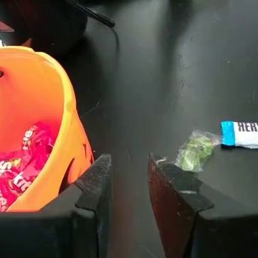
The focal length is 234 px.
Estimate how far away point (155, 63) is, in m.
0.349
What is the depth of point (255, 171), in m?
0.235
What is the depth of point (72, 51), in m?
0.406
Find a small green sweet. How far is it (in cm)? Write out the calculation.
Position in the image: (196, 151)
Opposite edges: (185, 142), (208, 158)
Span in pixels = √((208 - 185)² + (158 - 142)²) = 28 px
Physical span ≈ 2.9 cm
Distance = focal length · physical span / span in pixels = 234 · 2.9 / 28 = 24.2 cm
